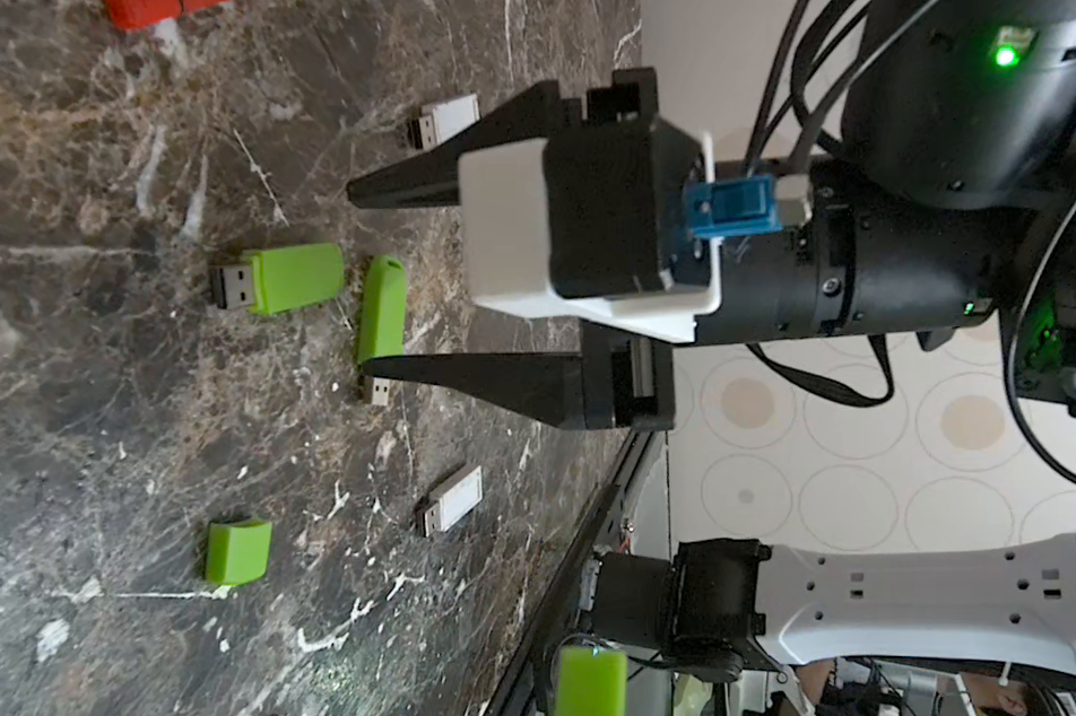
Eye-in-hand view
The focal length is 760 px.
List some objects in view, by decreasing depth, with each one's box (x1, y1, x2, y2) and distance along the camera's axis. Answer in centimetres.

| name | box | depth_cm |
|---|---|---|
| green usb cap | [210, 243, 345, 314] | 23.8 |
| green usb cap | [205, 521, 272, 587] | 23.1 |

